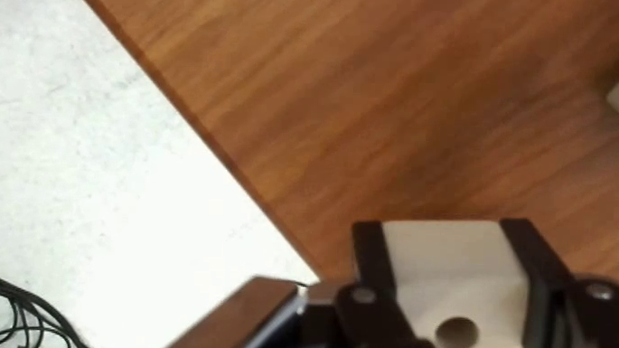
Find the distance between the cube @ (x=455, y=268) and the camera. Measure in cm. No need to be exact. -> 14 cm.
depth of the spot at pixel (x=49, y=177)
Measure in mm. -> 1083 mm.
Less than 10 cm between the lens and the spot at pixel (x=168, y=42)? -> No.
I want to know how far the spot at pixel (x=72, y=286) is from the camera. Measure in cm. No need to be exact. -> 111 cm.
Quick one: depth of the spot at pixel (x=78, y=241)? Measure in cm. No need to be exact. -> 109 cm.
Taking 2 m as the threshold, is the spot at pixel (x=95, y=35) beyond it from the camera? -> No.
